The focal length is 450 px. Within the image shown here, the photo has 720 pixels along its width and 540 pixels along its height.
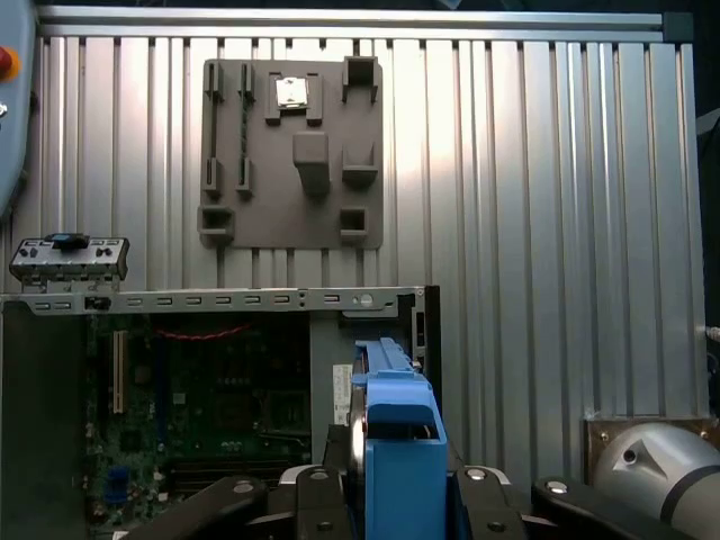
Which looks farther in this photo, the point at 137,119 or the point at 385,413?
the point at 137,119

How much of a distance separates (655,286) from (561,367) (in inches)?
5.98

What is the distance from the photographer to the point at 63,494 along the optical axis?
0.434 m

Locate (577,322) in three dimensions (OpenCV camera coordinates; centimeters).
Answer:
(25.8, 5.5, 52.5)

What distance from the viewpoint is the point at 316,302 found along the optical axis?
338 millimetres

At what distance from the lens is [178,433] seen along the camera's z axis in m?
0.478

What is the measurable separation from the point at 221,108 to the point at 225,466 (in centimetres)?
39.8

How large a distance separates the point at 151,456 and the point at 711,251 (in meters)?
1.616

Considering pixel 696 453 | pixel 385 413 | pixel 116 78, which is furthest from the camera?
pixel 116 78

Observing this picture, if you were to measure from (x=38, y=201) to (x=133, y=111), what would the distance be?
14.8 centimetres

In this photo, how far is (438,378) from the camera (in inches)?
13.44

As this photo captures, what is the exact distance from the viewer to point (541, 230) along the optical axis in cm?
52.8

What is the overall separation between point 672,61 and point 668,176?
0.476ft

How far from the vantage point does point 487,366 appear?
0.518 metres

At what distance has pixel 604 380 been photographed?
1.719 ft

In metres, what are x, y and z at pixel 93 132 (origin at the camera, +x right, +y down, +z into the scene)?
(-0.308, -0.166, 0.510)

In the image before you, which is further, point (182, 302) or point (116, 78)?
point (116, 78)

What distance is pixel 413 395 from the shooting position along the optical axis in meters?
0.118

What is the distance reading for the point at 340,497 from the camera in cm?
10.1

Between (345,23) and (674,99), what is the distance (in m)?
0.416

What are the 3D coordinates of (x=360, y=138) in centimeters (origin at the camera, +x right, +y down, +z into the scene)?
(0.1, -15.8, 51.4)

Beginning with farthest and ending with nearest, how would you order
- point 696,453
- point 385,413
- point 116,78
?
1. point 116,78
2. point 696,453
3. point 385,413

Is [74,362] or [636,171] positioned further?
[636,171]
